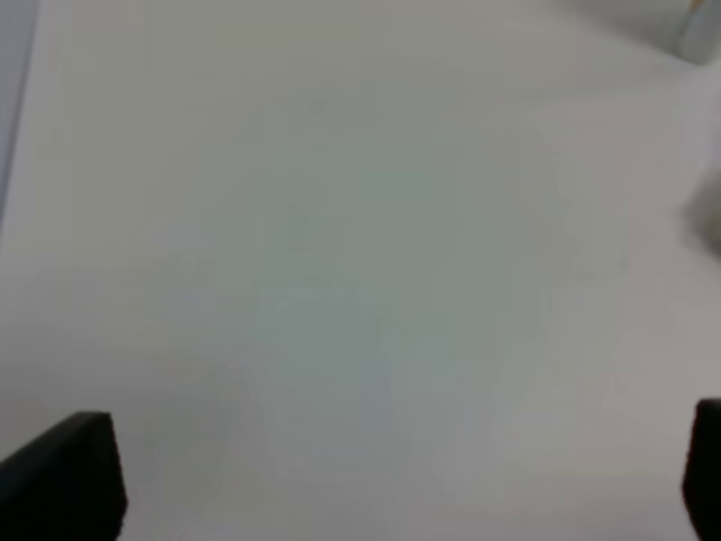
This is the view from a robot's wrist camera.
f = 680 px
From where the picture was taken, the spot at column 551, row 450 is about 38.6 centimetres away.
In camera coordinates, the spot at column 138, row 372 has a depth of 44.1 centimetres.
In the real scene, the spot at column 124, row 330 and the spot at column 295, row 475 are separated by 15.2 centimetres, point to point.
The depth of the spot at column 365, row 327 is 43.2 centimetres.
